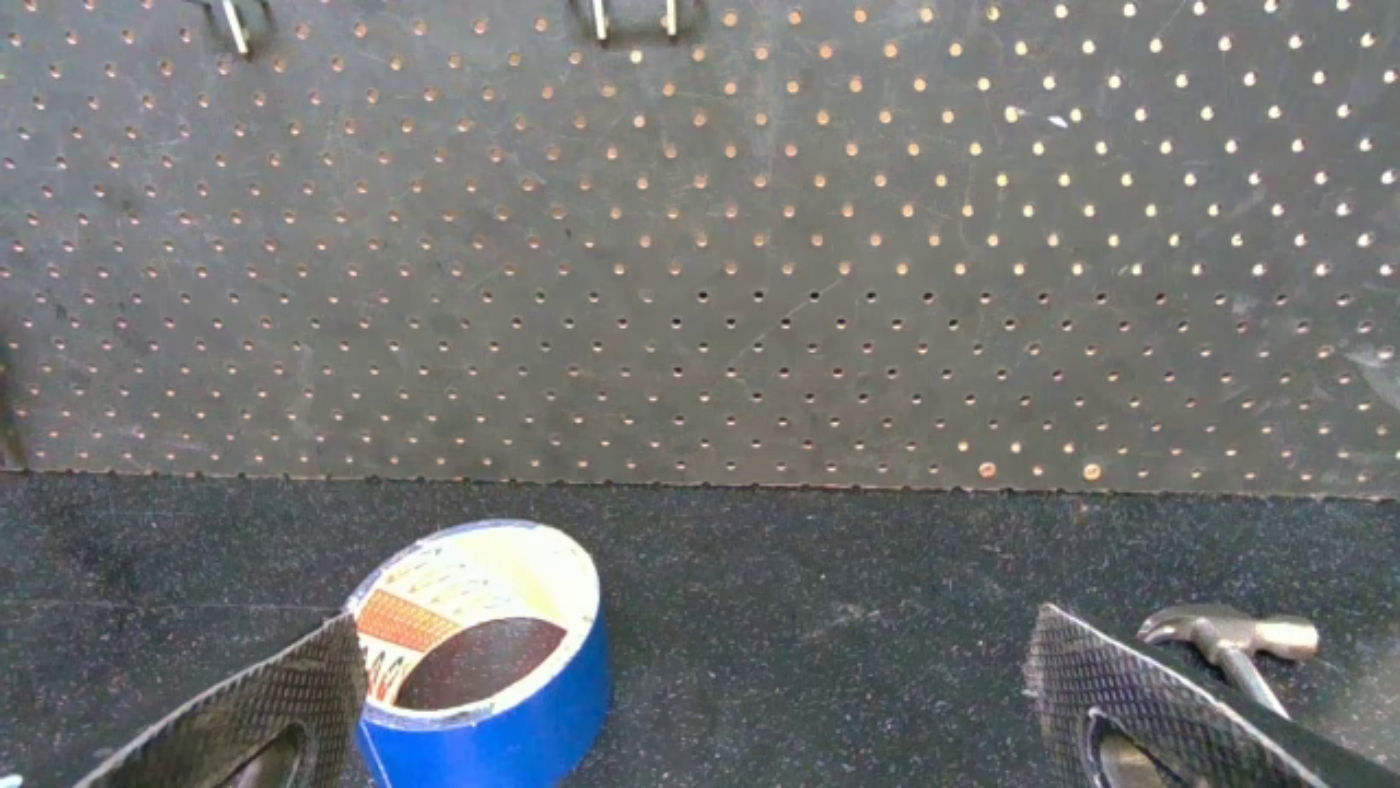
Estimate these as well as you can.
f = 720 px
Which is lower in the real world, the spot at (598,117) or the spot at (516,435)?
spot at (516,435)
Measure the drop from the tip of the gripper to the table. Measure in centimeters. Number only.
15.4
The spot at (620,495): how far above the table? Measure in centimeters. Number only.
0.0
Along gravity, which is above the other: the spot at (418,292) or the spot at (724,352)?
spot at (418,292)
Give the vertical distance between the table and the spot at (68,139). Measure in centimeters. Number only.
17.7
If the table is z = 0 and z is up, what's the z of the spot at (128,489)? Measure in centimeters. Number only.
0.0
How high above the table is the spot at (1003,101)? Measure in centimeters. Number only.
18.3
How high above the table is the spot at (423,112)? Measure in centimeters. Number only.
18.4
